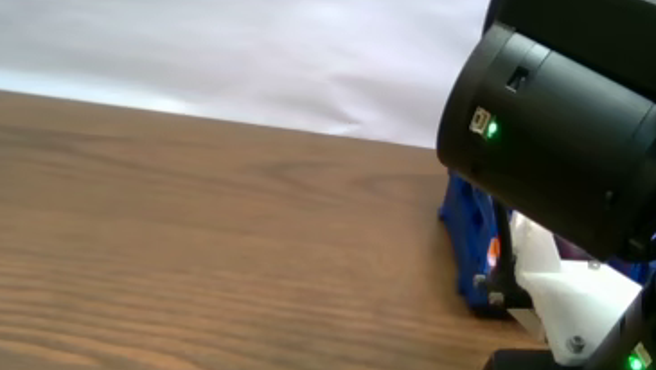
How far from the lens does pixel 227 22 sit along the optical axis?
0.585m

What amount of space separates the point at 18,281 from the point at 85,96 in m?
0.303

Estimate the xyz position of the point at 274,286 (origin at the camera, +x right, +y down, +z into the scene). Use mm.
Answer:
(-36, 69, 393)

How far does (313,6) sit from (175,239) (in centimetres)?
27.8

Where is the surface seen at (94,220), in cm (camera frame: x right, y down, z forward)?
(-17.2, 2.6, 43.3)

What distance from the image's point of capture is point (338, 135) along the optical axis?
634 mm

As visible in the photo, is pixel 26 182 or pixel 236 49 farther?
pixel 236 49

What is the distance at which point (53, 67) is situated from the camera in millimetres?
606

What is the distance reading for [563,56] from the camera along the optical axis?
0.150 metres

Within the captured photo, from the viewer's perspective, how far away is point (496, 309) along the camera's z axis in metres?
0.403

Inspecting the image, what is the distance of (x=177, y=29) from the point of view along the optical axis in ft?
1.929

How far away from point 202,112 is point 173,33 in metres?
0.084

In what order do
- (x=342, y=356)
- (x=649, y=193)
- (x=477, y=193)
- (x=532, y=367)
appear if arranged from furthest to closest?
1. (x=477, y=193)
2. (x=342, y=356)
3. (x=532, y=367)
4. (x=649, y=193)

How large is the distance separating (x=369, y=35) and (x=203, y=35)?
163mm

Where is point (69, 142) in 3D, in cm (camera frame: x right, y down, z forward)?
(-23.2, -3.7, 53.3)

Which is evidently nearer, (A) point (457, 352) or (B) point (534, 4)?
(B) point (534, 4)

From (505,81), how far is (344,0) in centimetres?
44.9

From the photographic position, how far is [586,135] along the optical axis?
0.464 feet

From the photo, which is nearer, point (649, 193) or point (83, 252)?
point (649, 193)

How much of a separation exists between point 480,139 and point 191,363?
0.761 ft

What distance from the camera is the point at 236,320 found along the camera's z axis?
35.9cm

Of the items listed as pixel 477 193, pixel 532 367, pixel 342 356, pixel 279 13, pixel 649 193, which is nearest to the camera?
pixel 649 193

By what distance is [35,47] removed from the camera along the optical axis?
59.7 cm
